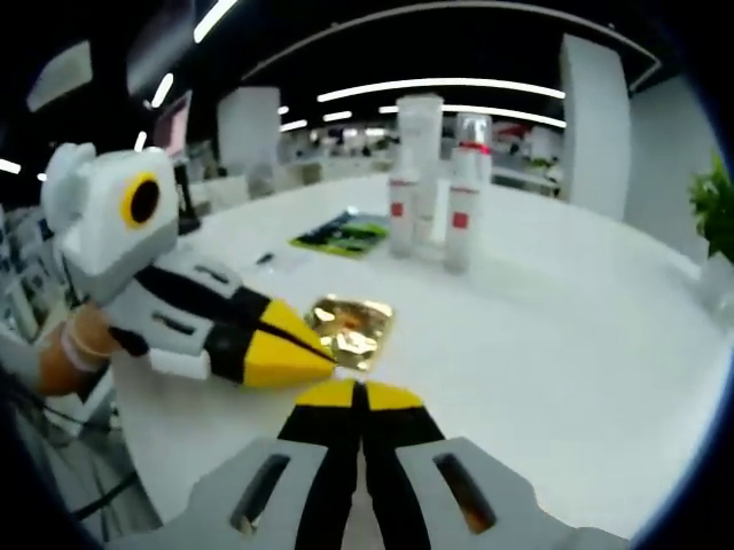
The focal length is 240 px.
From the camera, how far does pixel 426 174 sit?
10.74 inches

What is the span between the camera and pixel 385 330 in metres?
0.177

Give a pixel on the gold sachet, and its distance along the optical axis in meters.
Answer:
(350,325), 0.181 meters

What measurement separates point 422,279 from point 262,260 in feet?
0.648

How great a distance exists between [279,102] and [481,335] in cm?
527.8

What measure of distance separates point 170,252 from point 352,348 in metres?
0.141

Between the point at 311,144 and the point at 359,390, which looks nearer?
the point at 359,390

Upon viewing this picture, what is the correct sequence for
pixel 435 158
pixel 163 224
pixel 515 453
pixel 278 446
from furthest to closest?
pixel 435 158 → pixel 163 224 → pixel 515 453 → pixel 278 446

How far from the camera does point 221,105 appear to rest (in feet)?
10.853

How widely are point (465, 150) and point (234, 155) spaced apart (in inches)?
186.03

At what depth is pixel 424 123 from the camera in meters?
0.244

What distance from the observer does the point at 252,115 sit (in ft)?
11.392

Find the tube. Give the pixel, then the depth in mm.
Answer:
[420, 143], 257 mm

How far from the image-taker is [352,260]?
11.10 inches

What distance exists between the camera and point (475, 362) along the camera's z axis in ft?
0.469

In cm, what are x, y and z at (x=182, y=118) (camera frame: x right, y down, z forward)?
(-58.8, -50.6, 50.2)

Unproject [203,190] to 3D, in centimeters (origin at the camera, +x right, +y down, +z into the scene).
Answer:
(-134.7, -69.8, 164.0)

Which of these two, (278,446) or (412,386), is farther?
(412,386)

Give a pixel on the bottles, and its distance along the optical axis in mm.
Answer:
(461, 212), 211 mm

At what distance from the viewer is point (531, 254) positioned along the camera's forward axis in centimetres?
28.6
